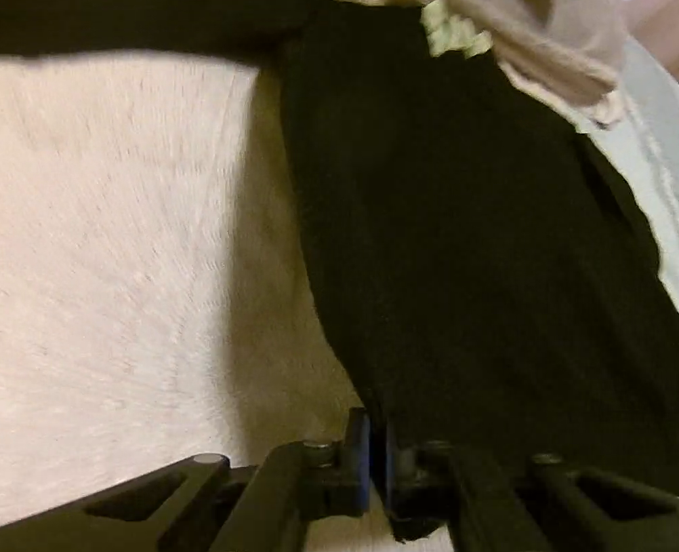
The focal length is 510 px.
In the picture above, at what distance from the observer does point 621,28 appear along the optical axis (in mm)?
644

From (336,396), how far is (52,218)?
0.20m

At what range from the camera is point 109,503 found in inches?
3.04

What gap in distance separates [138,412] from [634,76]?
46.98 inches

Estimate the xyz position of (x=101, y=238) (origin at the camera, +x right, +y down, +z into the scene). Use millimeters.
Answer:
(-141, -24, 277)

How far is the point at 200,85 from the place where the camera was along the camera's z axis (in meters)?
0.37

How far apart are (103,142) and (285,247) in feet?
0.48

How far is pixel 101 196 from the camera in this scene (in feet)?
0.95

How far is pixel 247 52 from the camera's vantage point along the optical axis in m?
0.40

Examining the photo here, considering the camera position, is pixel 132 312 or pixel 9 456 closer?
pixel 9 456

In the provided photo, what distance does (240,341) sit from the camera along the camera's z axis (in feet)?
0.94

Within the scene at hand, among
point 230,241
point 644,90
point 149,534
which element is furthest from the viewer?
point 644,90

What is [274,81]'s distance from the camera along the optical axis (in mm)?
403

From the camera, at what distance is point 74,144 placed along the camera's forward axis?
0.977ft

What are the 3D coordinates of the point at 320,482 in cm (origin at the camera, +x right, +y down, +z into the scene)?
(-0.4, 4.1, 9.6)

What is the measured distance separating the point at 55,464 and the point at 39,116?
0.751 ft

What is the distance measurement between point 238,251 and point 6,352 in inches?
6.08

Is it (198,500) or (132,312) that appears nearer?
(198,500)

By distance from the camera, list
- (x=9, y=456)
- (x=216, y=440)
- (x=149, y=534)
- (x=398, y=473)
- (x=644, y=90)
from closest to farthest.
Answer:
(x=149, y=534), (x=398, y=473), (x=9, y=456), (x=216, y=440), (x=644, y=90)

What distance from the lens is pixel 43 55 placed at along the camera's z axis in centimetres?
31.6

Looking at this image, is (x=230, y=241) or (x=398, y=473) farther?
(x=230, y=241)

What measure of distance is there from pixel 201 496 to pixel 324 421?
205 mm

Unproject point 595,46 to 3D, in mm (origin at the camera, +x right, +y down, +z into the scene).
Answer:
(372, -352, 630)
